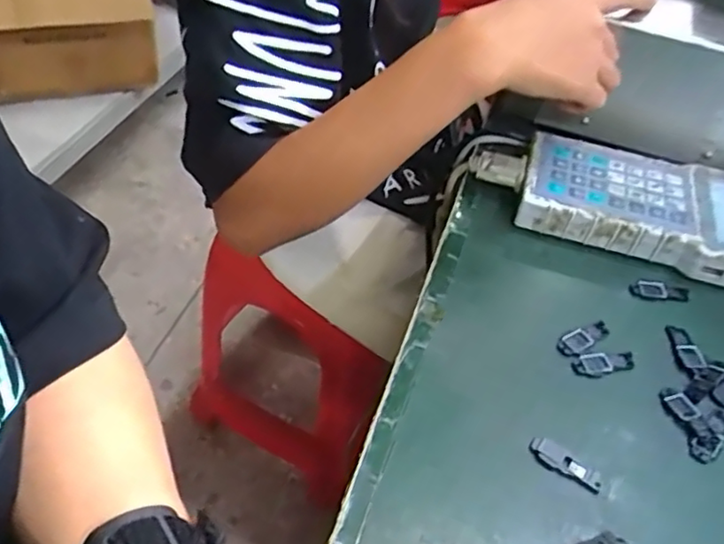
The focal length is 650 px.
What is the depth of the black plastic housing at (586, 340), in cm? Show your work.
Endpoints: (557, 349), (608, 330)
Real size ≈ 3.5 cm
Size in pixels = √((608 - 557)² + (349 - 330)²) = 54 px
Distance from the camera = focal length × real size / size in pixels = 650 × 3.5 / 54 = 42.1 cm
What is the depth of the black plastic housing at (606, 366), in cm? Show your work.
Endpoints: (571, 365), (634, 364)
Real size ≈ 4.0 cm
Size in pixels = √((634 - 571)² + (365 - 364)²) = 63 px
Distance from the camera = focal length × real size / size in pixels = 650 × 4.0 / 63 = 41.3 cm
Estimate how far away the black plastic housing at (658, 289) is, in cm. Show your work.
Endpoints: (629, 287), (688, 295)
Real size ≈ 4.2 cm
Size in pixels = √((688 - 629)² + (295 - 287)²) = 60 px
Distance from the camera = focal length × real size / size in pixels = 650 × 4.2 / 60 = 45.5 cm
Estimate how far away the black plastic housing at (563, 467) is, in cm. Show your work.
Endpoints: (530, 442), (601, 486)
Real size ≈ 4.6 cm
Size in pixels = √((601 - 530)² + (486 - 442)²) = 84 px
Distance from the camera = focal length × real size / size in pixels = 650 × 4.6 / 84 = 35.6 cm
